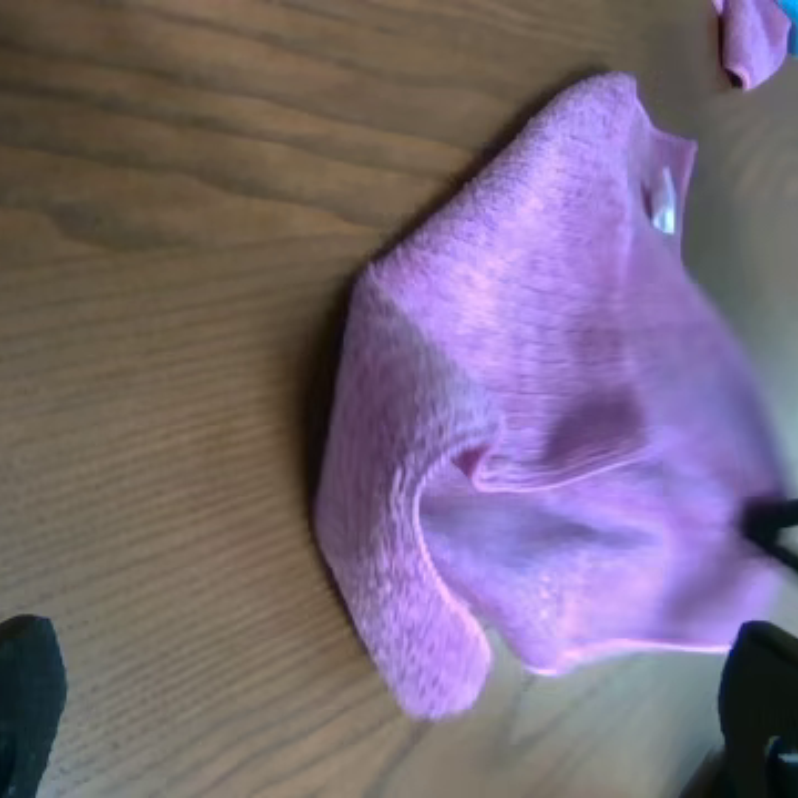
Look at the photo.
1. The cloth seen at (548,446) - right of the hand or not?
Yes
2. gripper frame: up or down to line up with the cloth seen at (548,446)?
Down
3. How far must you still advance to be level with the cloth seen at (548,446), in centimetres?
19.0 cm
